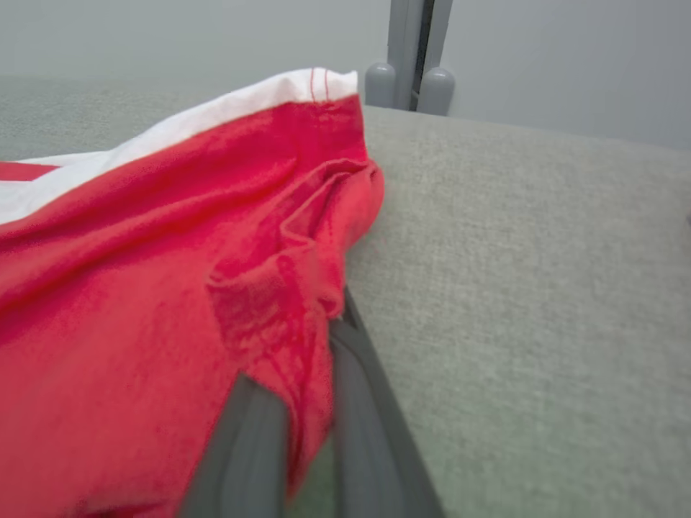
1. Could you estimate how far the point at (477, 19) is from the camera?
376 millimeters or so.
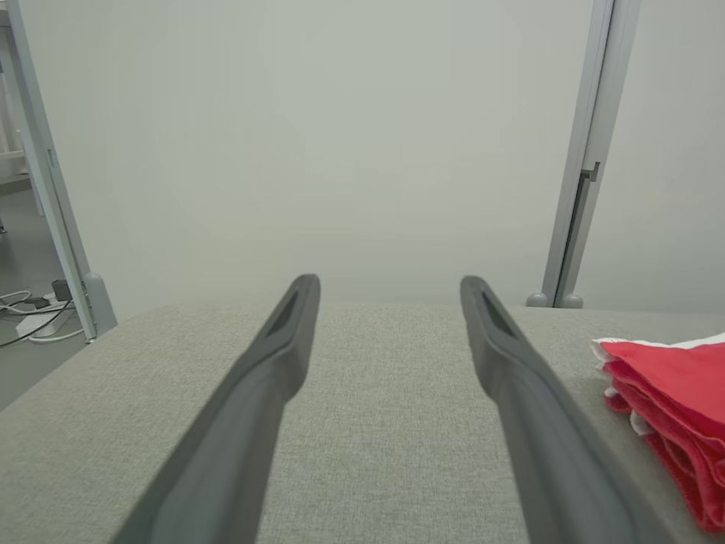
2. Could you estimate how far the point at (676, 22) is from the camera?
497 millimeters or so.
